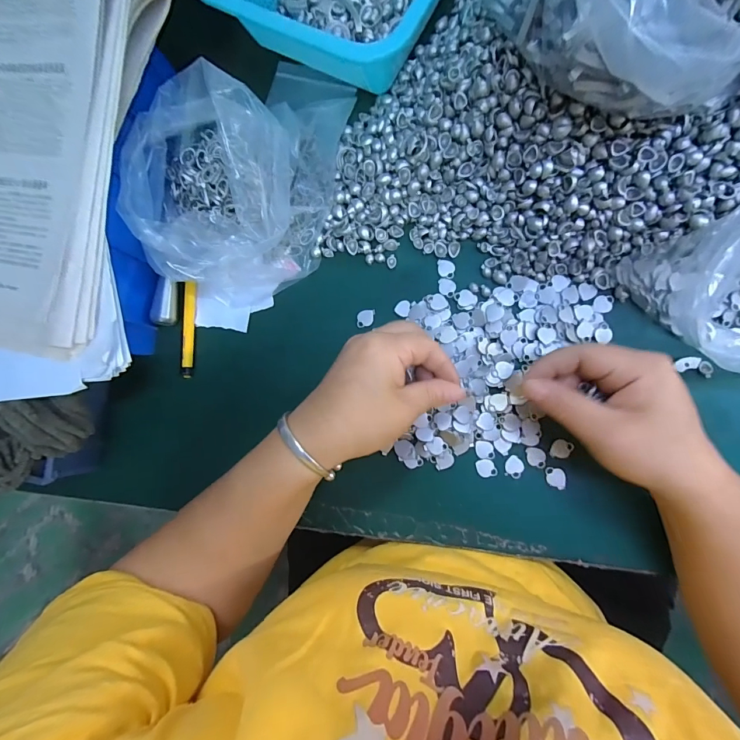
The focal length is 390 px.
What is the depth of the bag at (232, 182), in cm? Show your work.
Edges: (284, 70), (241, 305)
Real size ≈ 18.8 cm
Size in pixels = sqrt((284 - 241)^2 + (305 - 70)^2) = 239 px
Distance = focal length * real size / size in pixels = 390 * 18.8 / 239 = 30.7 cm
